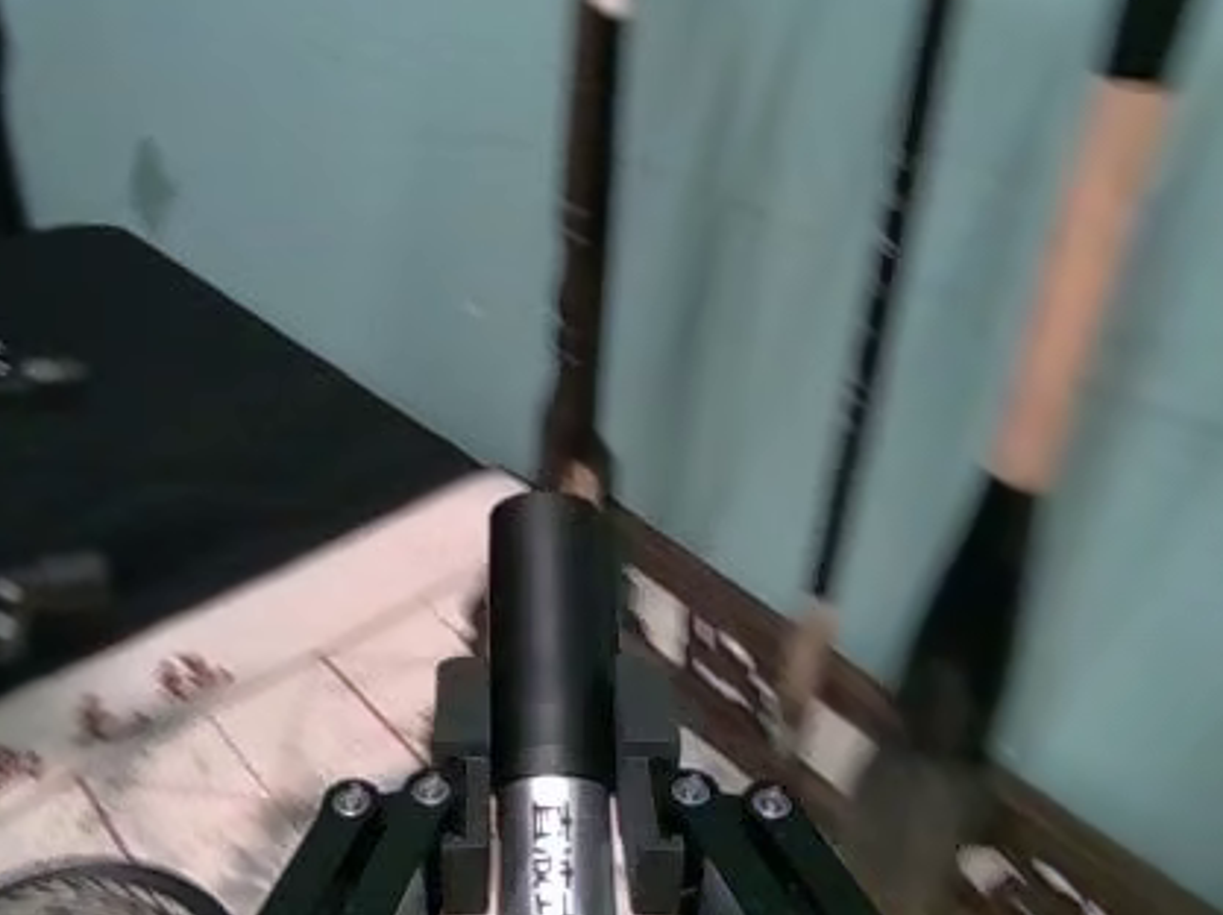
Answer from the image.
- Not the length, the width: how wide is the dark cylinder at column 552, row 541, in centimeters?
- About 1.8 cm
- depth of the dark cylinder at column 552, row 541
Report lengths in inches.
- About 6.7 in
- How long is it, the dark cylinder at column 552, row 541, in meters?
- About 0.040 m
